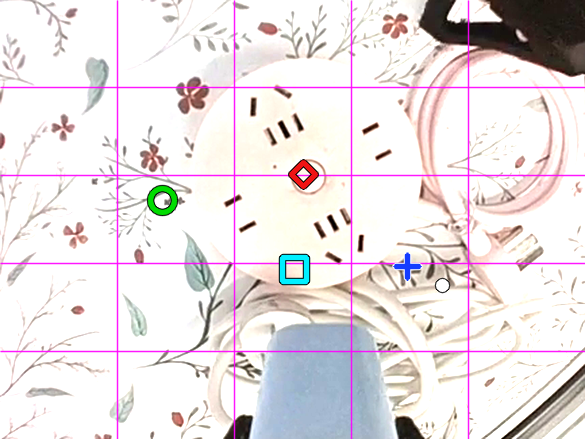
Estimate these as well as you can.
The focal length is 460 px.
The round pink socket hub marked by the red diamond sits nineteen centimetres from the camera.
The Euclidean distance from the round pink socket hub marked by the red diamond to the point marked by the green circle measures seven centimetres.
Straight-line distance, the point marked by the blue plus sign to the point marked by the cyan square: seven centimetres.
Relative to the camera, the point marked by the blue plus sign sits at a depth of twenty-four centimetres.
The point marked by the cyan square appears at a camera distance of twenty centimetres.
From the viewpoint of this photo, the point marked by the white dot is twenty-four centimetres away.
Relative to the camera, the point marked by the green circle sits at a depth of twenty-two centimetres.
